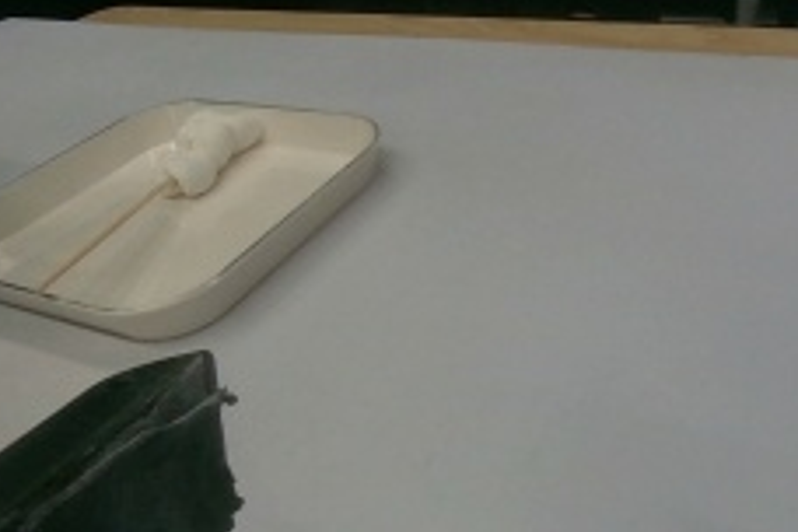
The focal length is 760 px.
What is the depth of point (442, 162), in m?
0.344
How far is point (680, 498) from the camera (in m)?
0.191
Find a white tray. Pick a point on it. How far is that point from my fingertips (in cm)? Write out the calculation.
Where the fingertips would meet: at (576, 383), depth ≈ 11.2 cm
White tray: at (176, 264), depth ≈ 30.0 cm
Ahead = object depth - fingertip depth = 30.0 - 11.2 = 18.8 cm
Right of the fingertips ≈ -14.3 cm
Down from the fingertips ≈ -3.6 cm
Distance = √(ahead² + right² + down²) = √(18.8² + (-14.3)² + (-3.6)²) = 23.9 cm
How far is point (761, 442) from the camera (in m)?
0.201
